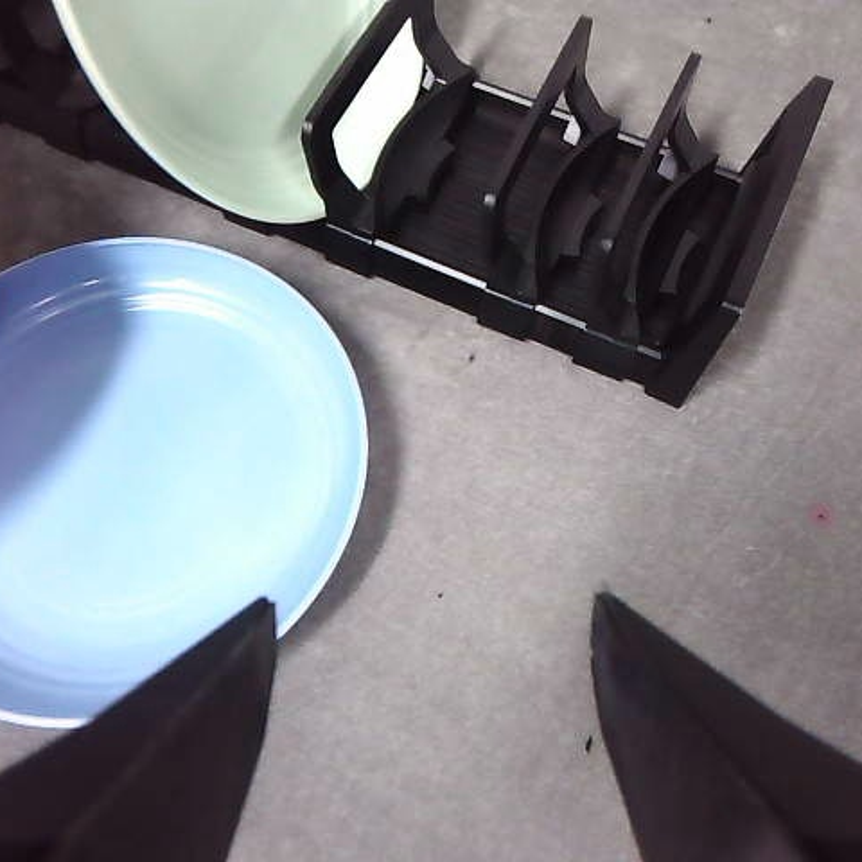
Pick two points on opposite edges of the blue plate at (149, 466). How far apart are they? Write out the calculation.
Physical span: about 19.8 cm
Edge pixels: (4, 718), (248, 263)
Span in the image = sqrt((248 - 4)^2 + (718 - 263)^2) = 516 px
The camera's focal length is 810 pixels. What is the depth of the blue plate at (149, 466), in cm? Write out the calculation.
Depth = focal length * physical span / span in the image = 810 * 19.8 / 516 = 31.1 cm
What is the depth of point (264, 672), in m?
0.12
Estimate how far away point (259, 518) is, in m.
0.33
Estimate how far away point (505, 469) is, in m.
0.34
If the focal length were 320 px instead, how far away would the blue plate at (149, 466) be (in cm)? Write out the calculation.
Depth = focal length * physical span / span in the image = 320 * 19.8 / 516 = 12.3 cm
